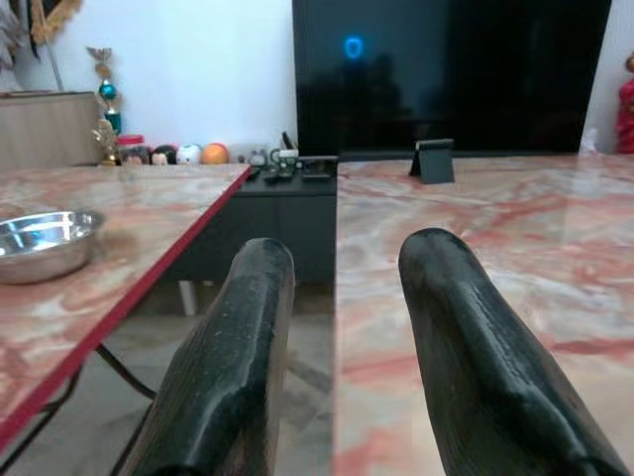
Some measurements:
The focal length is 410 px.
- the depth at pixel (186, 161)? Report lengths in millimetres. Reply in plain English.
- The distance between the lens and pixel (186, 161) is 1610 millimetres.
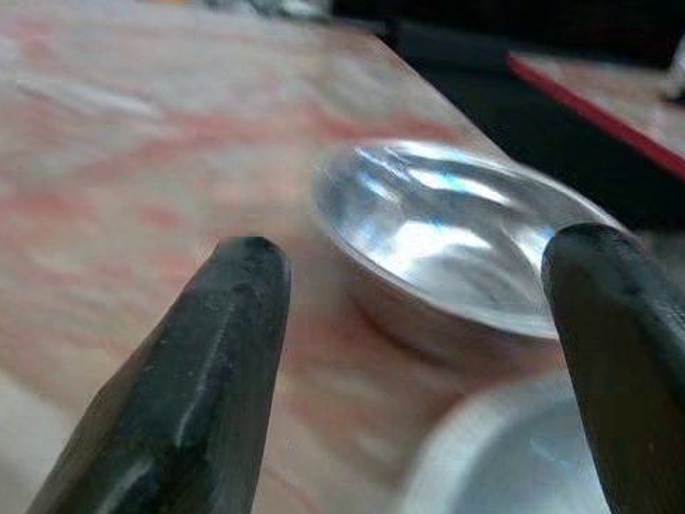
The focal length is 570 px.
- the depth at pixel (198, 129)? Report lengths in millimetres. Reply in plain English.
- The distance between the lens and pixel (198, 129) is 395 millimetres.
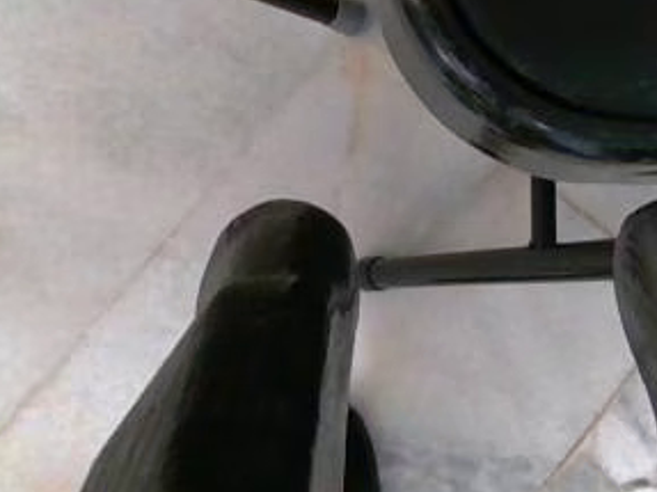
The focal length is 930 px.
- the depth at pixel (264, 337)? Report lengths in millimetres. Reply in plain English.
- The distance between the lens and pixel (264, 337) is 73 millimetres.
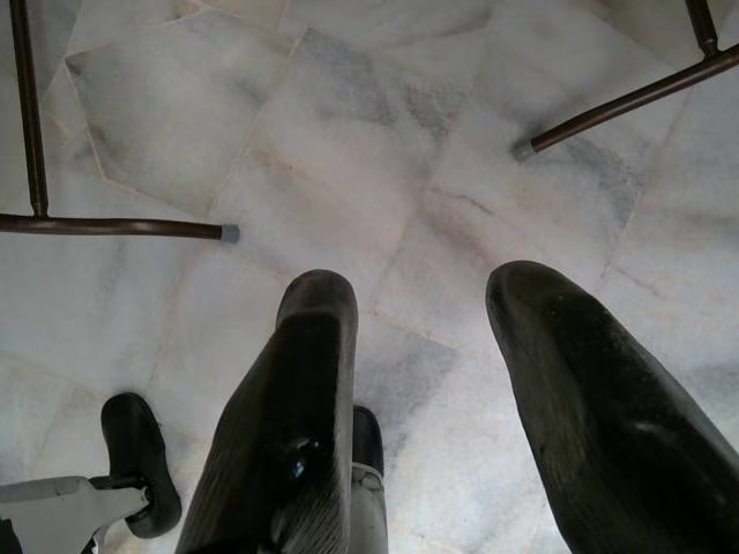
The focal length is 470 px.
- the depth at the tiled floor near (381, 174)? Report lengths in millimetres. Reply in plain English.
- The distance between the lens and the tiled floor near (381, 174) is 674 millimetres.
